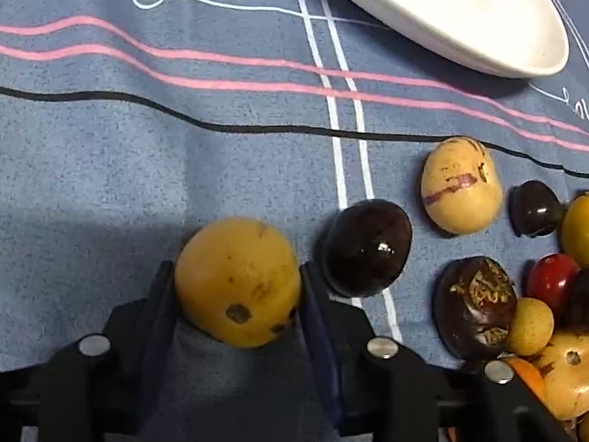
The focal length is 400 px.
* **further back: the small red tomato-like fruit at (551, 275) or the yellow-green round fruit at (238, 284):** The small red tomato-like fruit.
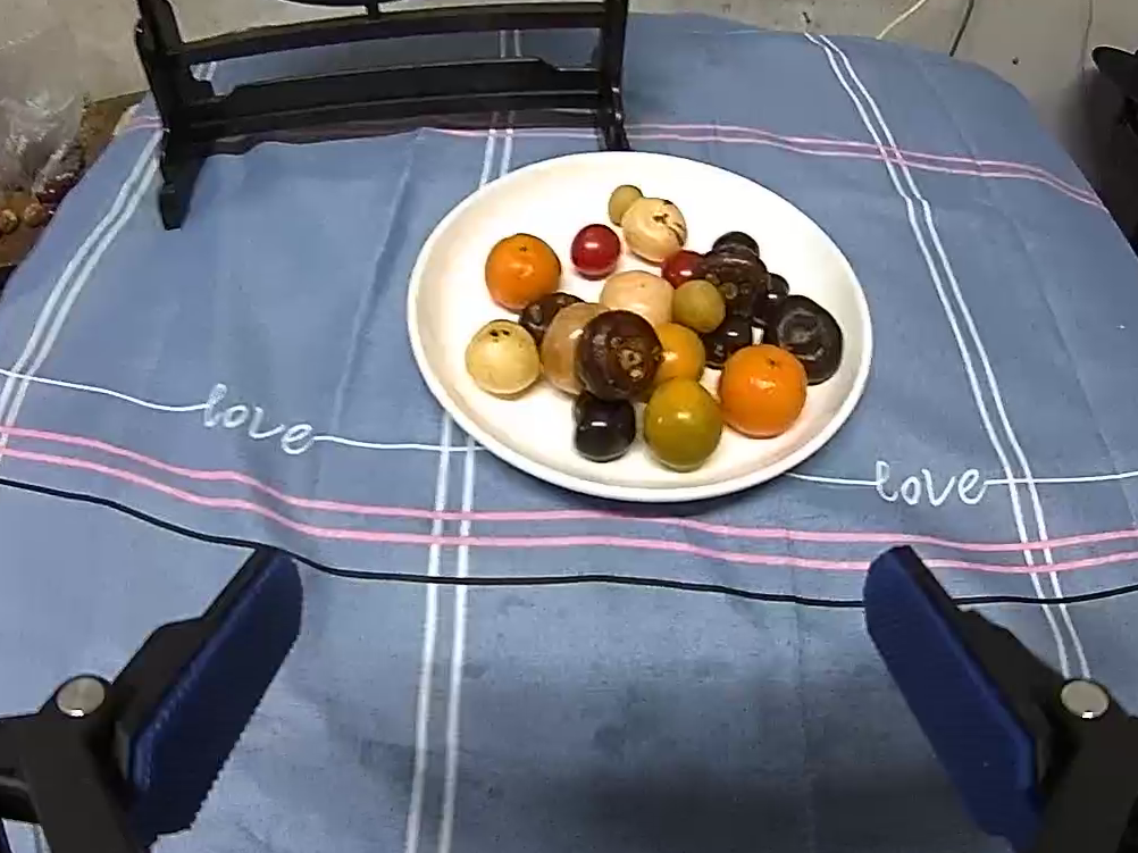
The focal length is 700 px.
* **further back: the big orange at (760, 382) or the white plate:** The white plate.
